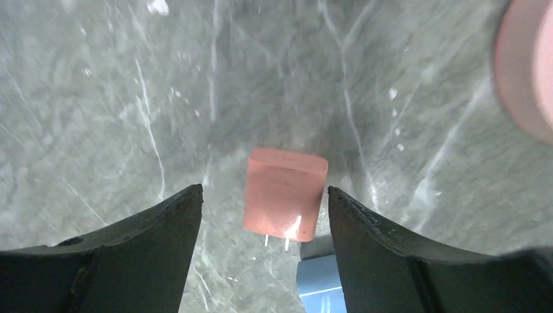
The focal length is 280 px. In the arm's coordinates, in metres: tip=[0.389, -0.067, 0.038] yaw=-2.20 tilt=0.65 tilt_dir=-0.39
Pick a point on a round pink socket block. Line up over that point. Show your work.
Round pink socket block: pixel (287, 173)
Where the gripper would land: (264, 191)
Offset right in the image: about 0.013 m
Offset up in the image: about 0.012 m
Image right, in the arm's axes = (cos(yaw), sin(yaw)) = (cos(-2.20), sin(-2.20)) = (-0.589, -0.808)
Image up, in the arm's axes = (-sin(yaw), cos(yaw)) = (0.808, -0.589)
Move = offset right * image right + offset up * image up = 0.013 * (-0.589, -0.808) + 0.012 * (0.808, -0.589) = (0.002, -0.018) m
New position = tip + move = (0.389, -0.067) + (0.002, -0.018) = (0.391, -0.085) m
Distance to move = sqrt(0.002^2 + (-0.018)^2) = 0.018 m
Already lined up (within 0.02 m)? 0.018 < 0.02, so yes
